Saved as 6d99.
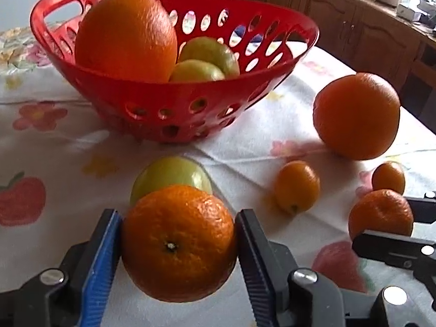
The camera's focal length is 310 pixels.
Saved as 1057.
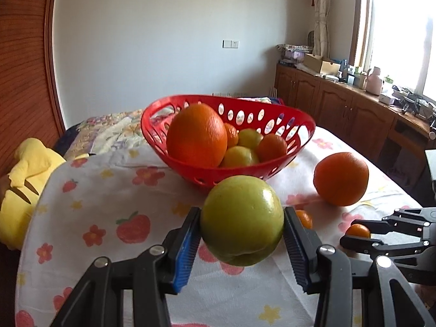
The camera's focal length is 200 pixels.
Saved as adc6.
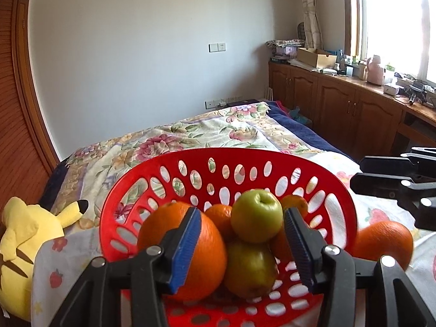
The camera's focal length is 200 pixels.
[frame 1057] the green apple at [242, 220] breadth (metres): 0.04
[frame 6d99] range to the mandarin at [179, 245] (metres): 0.10
